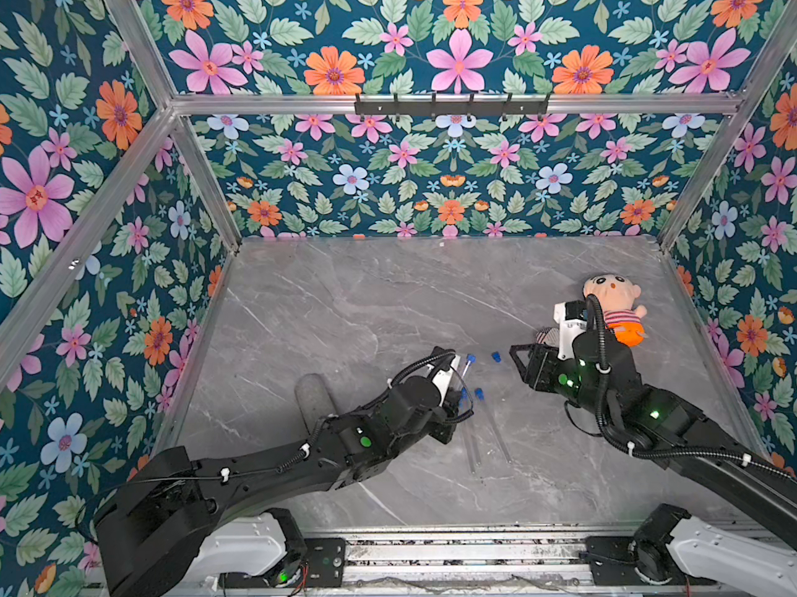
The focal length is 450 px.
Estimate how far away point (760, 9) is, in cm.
82.6
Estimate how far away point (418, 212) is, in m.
1.198
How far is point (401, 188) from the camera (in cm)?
114.6
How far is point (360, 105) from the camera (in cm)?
93.2
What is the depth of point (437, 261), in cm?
118.2
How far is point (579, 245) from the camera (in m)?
1.226
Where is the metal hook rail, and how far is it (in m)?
(396, 108), 0.942 m
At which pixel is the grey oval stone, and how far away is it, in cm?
(314, 399), 91.0 cm
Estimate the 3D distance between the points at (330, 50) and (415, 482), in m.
0.838
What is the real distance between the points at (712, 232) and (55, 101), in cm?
131.8
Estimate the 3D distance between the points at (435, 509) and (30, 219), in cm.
78.1
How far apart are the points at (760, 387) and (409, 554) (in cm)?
78.3
